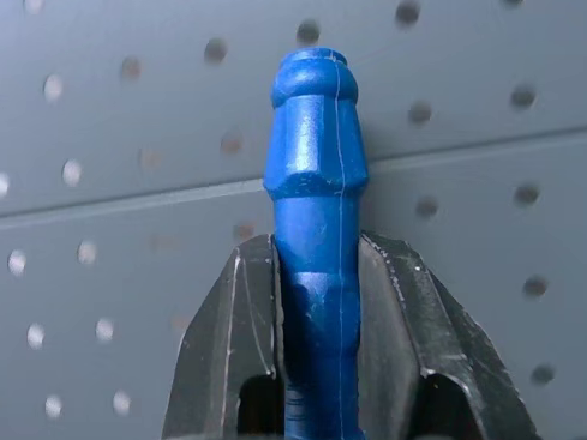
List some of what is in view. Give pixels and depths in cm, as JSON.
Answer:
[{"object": "blue screwdriver", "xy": [315, 218], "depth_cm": 9.1}]

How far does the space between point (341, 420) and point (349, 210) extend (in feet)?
0.128

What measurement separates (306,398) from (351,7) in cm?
10.3

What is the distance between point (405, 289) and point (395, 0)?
0.092m

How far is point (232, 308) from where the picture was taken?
7.2 centimetres

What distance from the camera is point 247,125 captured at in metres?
0.137

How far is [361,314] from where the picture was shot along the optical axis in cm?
8.9

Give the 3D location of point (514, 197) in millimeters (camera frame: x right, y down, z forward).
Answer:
(63, -7, 138)

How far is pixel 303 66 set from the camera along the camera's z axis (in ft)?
0.323

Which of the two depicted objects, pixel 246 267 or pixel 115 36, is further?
pixel 115 36

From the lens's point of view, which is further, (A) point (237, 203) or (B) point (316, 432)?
(A) point (237, 203)

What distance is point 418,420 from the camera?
6.5cm

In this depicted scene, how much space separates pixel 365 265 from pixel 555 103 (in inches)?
3.35

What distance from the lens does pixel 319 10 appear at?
13.2 centimetres

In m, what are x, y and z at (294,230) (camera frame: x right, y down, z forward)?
(0.000, 0.002, 0.092)

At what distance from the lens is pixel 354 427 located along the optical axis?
87 mm

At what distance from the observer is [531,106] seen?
0.134m
